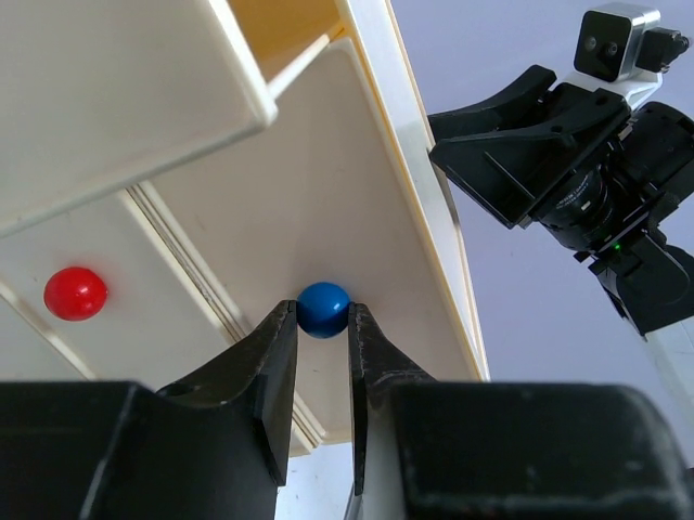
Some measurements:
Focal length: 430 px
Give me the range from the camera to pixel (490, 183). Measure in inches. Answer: ~10.6 inches.
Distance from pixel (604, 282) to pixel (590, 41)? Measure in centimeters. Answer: ~18.8 centimeters.
